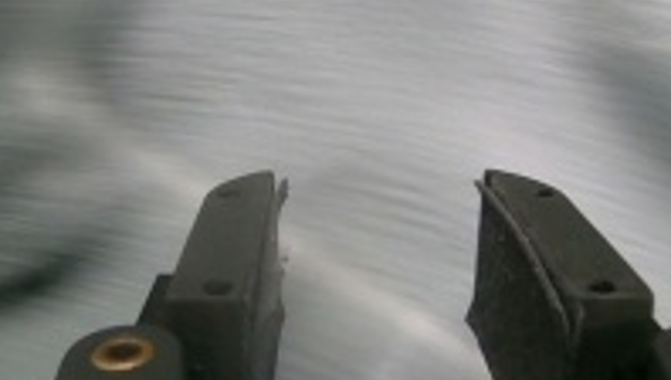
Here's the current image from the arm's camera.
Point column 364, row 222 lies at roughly 16.0 cm from the camera.
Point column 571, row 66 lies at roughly 20.5 cm from the camera.
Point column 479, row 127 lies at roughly 18.4 cm from the camera.
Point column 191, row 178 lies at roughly 15.3 cm from the camera.
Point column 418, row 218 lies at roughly 16.4 cm from the camera.
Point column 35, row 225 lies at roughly 13.9 cm from the camera.
